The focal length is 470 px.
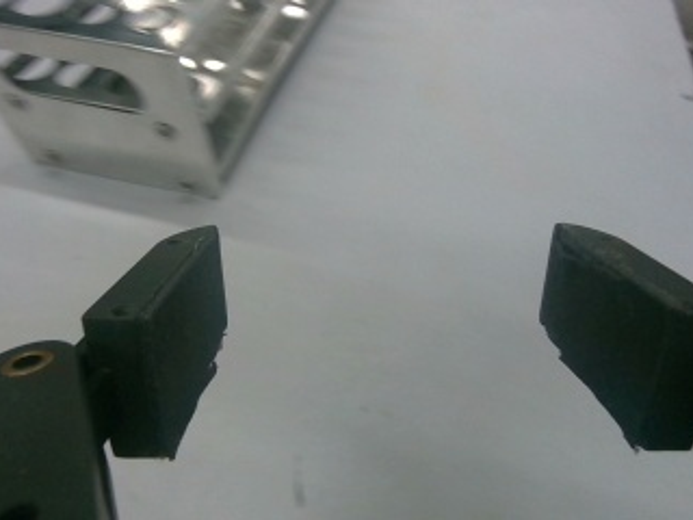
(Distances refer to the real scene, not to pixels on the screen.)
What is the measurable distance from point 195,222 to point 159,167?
0.030 metres

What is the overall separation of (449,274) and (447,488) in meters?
0.081

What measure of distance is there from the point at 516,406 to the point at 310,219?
112 millimetres

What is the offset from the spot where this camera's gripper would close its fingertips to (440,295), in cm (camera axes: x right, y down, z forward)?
(2.8, 0.8, 7.4)

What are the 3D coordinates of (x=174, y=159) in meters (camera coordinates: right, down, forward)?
(-0.074, -0.043, 0.203)

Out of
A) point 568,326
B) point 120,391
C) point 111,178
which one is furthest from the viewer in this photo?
point 111,178

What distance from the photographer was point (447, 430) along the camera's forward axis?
156 mm

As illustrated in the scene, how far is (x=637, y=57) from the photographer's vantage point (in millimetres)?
284

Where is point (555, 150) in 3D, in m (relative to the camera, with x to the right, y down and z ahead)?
(0.105, -0.055, 0.236)

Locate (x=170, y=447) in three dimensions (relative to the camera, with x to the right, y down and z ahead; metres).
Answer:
(-0.028, 0.030, 0.075)

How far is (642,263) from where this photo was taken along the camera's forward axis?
0.082 metres

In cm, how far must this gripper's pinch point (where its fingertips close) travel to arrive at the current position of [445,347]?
7.1

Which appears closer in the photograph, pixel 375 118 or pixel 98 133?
pixel 98 133

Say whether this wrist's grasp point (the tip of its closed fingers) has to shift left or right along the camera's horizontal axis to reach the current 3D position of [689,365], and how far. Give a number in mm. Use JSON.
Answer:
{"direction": "right", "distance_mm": 42}

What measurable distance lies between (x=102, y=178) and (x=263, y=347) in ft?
0.404

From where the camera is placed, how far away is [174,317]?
0.078 m

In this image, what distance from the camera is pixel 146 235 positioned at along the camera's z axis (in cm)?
20.6

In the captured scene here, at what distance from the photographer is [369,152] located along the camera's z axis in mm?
235

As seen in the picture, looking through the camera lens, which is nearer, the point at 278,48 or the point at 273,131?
the point at 273,131

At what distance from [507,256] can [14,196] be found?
0.226m

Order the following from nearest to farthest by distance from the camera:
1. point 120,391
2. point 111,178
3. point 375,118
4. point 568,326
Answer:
1. point 120,391
2. point 568,326
3. point 111,178
4. point 375,118

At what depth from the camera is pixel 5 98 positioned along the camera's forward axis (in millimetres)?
202

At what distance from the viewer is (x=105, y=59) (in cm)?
16.9

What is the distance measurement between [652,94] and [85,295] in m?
0.307

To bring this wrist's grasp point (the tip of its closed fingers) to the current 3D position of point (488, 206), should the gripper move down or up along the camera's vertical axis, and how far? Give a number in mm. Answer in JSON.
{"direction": "up", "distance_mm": 31}

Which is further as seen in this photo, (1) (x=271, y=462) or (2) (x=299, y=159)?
(2) (x=299, y=159)

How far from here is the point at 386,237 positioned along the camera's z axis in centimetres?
20.4
